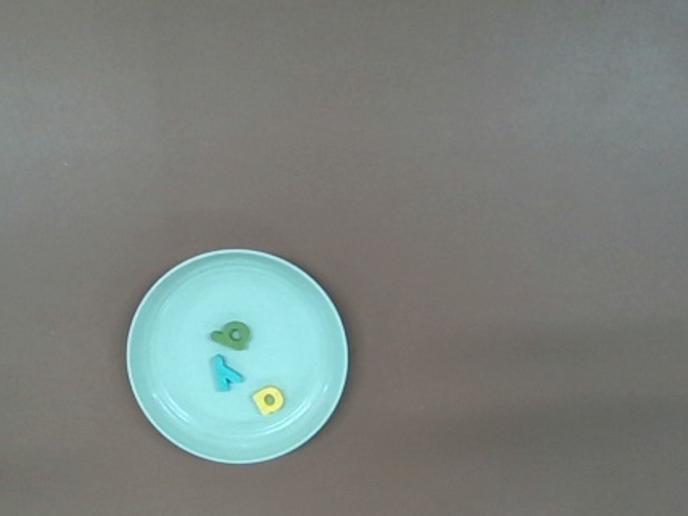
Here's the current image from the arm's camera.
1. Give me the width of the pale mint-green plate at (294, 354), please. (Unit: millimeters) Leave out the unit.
199
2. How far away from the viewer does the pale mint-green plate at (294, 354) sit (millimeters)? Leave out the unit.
573
